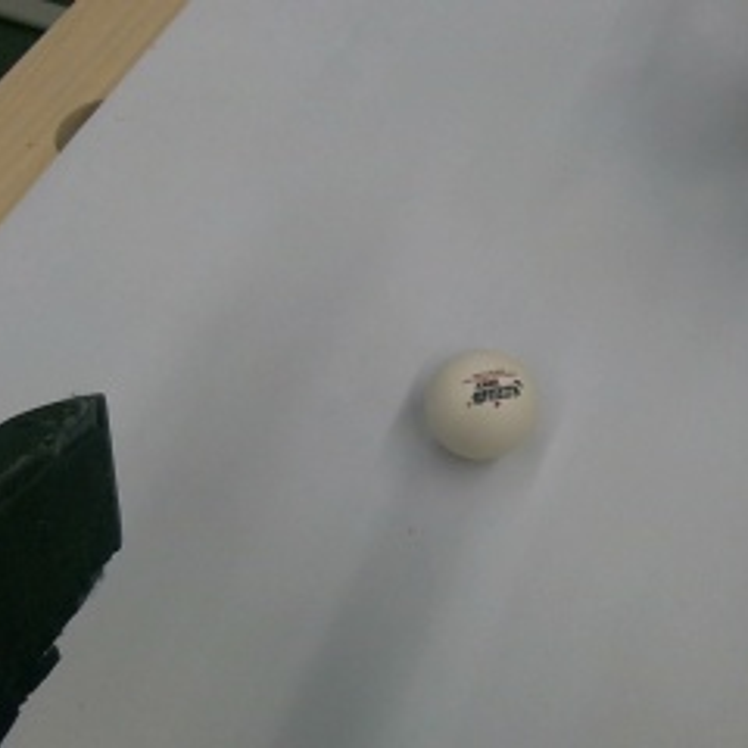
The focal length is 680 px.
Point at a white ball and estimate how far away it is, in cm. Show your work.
Location: (481, 397)
Edges: (441, 444), (521, 365)
Span in pixels = sqrt((521 - 441)**2 + (444 - 365)**2) = 112 px
True span ~ 3.9 cm
Distance = focal length * true span / span in pixels = 680 * 3.9 / 112 = 23.7 cm
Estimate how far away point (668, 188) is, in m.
0.31
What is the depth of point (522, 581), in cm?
24.2
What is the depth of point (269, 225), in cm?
32.1
